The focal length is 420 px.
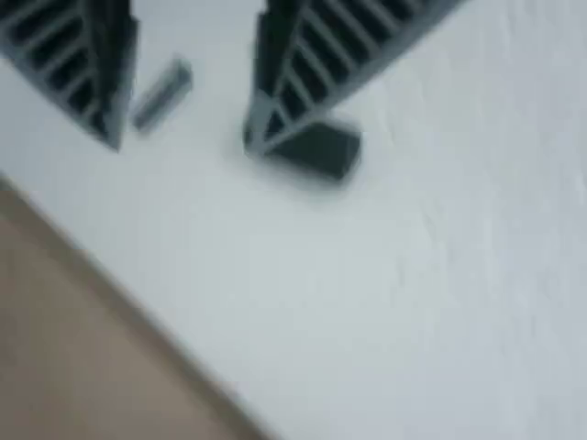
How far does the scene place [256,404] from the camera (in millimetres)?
266

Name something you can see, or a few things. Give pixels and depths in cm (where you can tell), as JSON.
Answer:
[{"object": "dark sleeve", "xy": [321, 151]}, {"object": "small grey cylinder", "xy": [162, 95], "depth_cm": 26.5}]

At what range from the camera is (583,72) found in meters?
0.304

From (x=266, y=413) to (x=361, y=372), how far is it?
67 mm

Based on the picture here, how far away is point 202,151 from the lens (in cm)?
26.8

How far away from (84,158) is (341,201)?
0.533ft

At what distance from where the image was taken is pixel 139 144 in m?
0.262

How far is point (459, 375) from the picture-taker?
276 millimetres

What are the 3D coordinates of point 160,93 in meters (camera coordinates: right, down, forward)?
(-0.081, -0.076, 0.264)

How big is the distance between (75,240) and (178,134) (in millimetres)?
90

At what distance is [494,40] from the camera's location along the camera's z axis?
29.2 centimetres

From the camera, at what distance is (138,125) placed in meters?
0.263

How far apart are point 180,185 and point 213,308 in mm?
80

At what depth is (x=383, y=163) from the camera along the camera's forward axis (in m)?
0.274

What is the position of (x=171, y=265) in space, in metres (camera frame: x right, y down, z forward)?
(-0.073, 0.032, 0.260)
